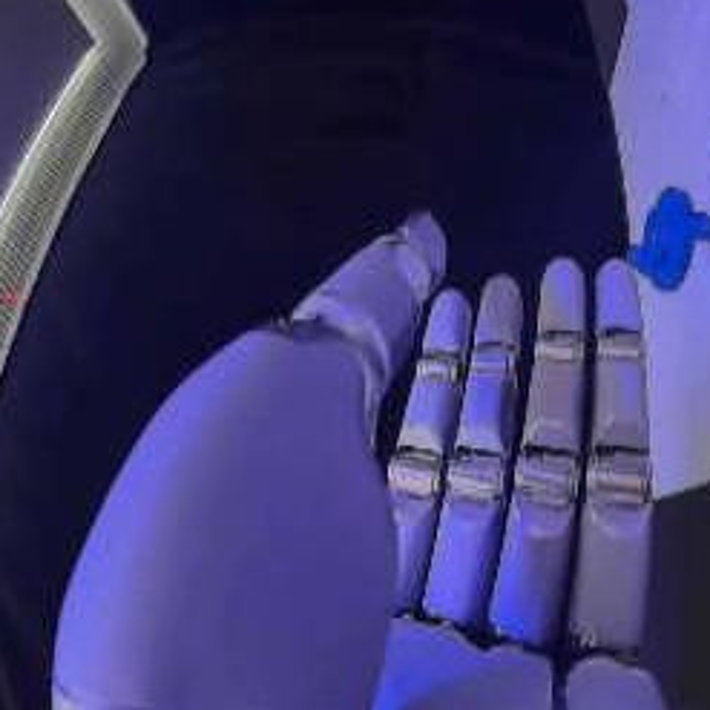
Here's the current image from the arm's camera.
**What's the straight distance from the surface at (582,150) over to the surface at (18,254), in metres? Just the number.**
1.740

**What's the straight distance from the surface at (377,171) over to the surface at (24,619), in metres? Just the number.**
1.347

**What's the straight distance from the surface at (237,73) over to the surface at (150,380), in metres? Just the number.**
0.911

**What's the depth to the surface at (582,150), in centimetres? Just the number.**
81.6

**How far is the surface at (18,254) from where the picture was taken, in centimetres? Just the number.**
103.9

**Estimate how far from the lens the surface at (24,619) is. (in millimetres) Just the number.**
723

